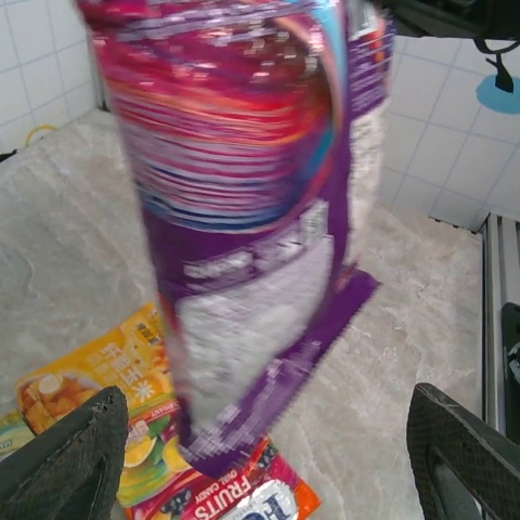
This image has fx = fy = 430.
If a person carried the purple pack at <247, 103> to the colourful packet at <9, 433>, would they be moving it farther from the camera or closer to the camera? Farther
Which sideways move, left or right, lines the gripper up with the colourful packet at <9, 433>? Left
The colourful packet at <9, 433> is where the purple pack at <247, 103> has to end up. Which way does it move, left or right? Left
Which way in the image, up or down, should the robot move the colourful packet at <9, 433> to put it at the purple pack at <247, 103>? Up
